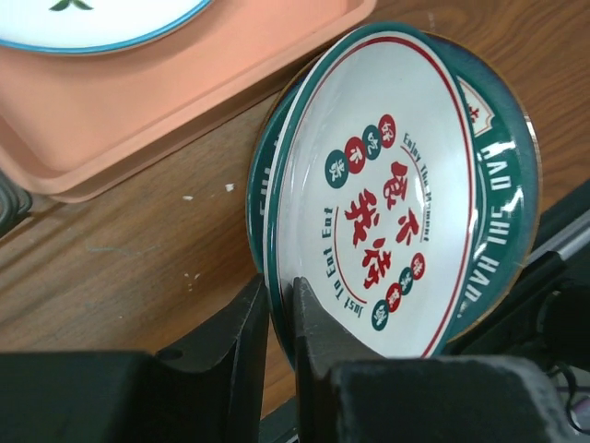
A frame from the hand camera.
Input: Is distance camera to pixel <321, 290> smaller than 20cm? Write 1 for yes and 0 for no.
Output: 1
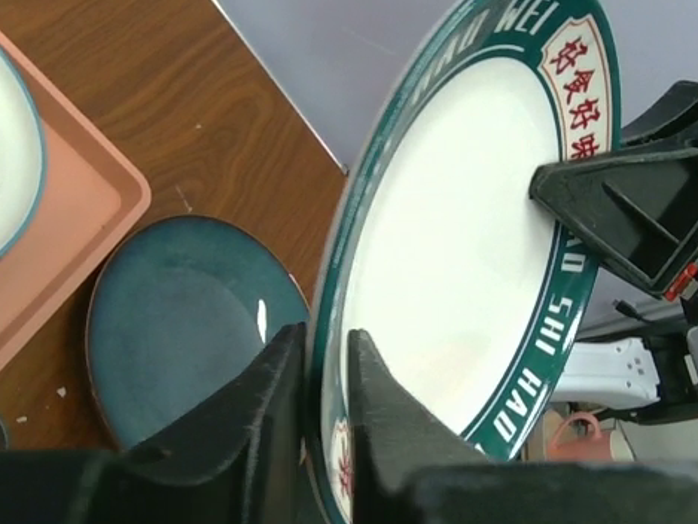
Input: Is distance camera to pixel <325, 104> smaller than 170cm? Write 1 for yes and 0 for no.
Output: 1
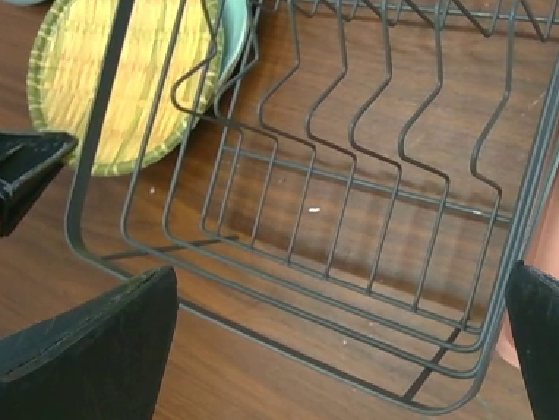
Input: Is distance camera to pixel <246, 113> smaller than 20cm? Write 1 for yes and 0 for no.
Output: 0
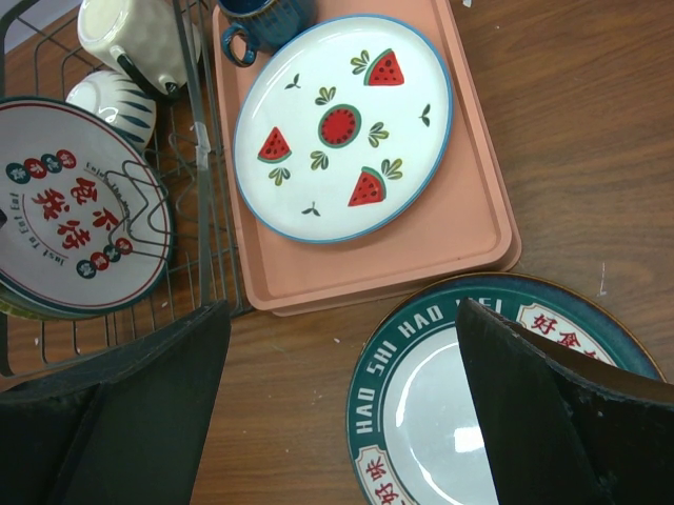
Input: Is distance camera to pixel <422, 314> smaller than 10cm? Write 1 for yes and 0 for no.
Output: 0
